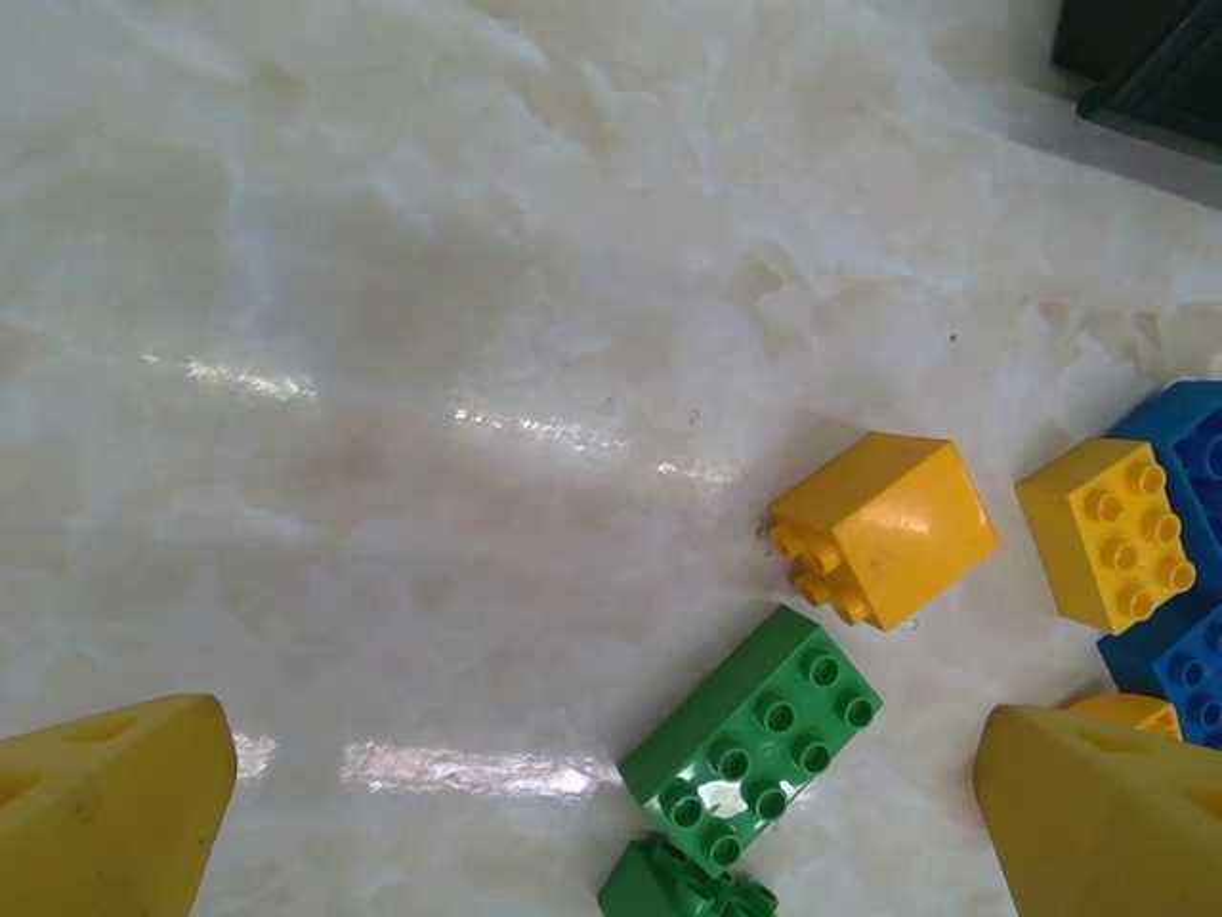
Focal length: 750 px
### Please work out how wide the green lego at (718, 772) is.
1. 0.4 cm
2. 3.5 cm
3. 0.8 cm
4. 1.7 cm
2

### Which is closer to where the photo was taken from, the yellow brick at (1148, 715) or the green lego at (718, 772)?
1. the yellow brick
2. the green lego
2

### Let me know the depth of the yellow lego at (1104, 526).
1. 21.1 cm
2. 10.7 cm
1

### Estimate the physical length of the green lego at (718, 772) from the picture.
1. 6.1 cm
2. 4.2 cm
1

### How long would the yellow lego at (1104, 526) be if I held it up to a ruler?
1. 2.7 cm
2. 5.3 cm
2

